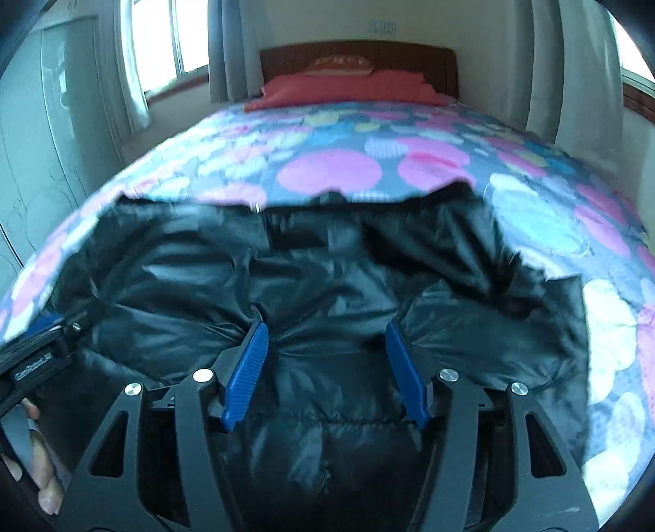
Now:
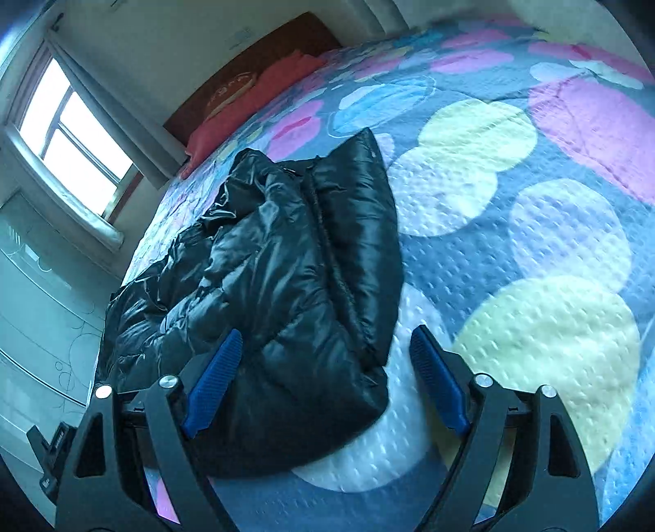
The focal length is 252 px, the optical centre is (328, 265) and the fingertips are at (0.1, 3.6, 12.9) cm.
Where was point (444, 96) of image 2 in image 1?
[596, 265]
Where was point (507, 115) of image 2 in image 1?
[628, 322]
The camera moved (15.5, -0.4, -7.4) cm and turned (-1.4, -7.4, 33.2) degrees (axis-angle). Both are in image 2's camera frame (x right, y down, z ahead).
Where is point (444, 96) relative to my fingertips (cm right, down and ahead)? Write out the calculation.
In image 1: (596, 265)
Lens distortion: too large to triangulate
Depth ≈ 19.9 cm
Right of the camera ≈ 12.1 cm
Down from the camera ≈ -17.7 cm
Offset = (right, down, depth) − fingertips = (12.1, -17.7, 19.9) − (0.1, 3.6, 12.9) = (12.0, -21.3, 7.0) cm
Would the fingertips close on that exact spot? no
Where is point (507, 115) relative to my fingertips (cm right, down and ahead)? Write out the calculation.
In image 1: (628, 322)
Lens distortion: too large to triangulate
Depth ≈ 13.8 cm
Right of the camera ≈ 14.6 cm
Down from the camera ≈ -12.2 cm
Offset = (right, down, depth) − fingertips = (14.6, -12.2, 13.8) − (0.1, 3.6, 12.9) = (14.5, -15.8, 0.9) cm
Would the fingertips close on that exact spot? no
